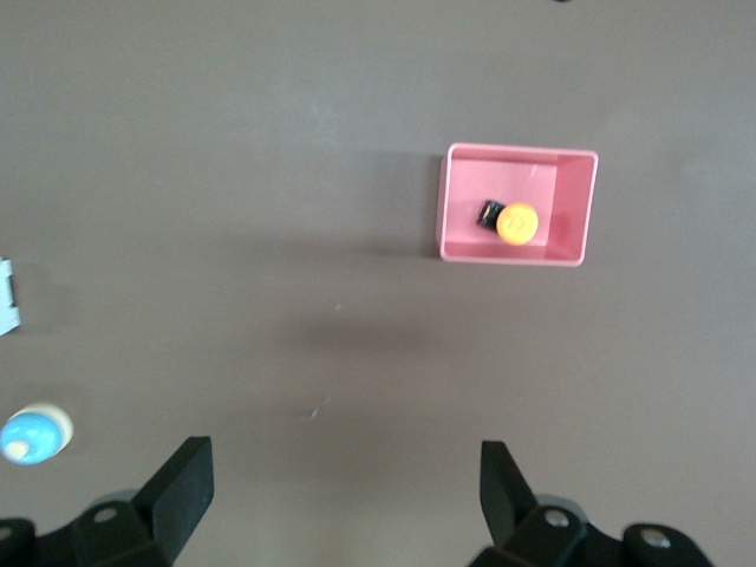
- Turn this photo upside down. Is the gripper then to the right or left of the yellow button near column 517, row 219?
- Right.
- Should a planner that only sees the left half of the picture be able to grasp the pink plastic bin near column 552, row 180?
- No.
